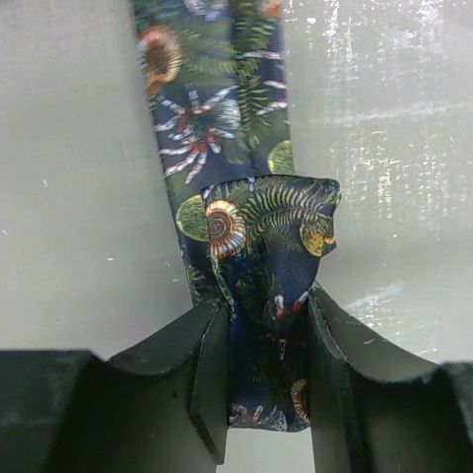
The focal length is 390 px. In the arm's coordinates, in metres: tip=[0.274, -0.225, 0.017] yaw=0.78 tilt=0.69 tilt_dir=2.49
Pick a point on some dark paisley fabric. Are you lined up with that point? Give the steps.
Dark paisley fabric: pixel (255, 222)
Spot straight below the gripper: (268, 286)
Gap right in the image ~ 0.001 m
Gap up in the image ~ 0.029 m
Image right, in the arm's axes = (cos(yaw), sin(yaw)) = (cos(0.78), sin(0.78)) = (0.711, 0.703)
Image up, in the arm's axes = (-sin(yaw), cos(yaw)) = (-0.703, 0.711)
Move = gap right * image right + gap up * image up = 0.001 * (0.711, 0.703) + 0.029 * (-0.703, 0.711) = (-0.020, 0.021) m
New position = tip + move = (0.274, -0.225) + (-0.020, 0.021) = (0.254, -0.204) m
Length of the move = sqrt((-0.020)**2 + 0.021**2) = 0.029 m
Lined up (within 0.02 m)? 0.029 >= 0.02, so no
